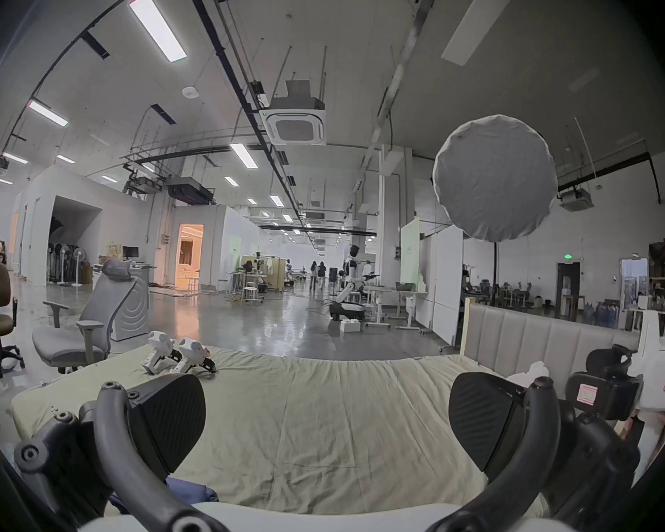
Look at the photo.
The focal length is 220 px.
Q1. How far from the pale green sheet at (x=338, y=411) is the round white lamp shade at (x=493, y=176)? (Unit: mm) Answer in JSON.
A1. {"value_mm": 1452}

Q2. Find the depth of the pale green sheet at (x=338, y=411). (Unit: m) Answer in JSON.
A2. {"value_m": 0.688}

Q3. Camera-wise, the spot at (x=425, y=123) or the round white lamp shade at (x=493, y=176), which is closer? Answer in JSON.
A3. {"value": "round white lamp shade at (x=493, y=176)"}

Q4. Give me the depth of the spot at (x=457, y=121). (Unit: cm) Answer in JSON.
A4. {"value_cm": 418.0}

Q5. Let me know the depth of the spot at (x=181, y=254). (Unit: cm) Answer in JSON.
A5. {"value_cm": 644.1}

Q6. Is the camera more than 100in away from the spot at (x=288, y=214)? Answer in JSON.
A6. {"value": true}

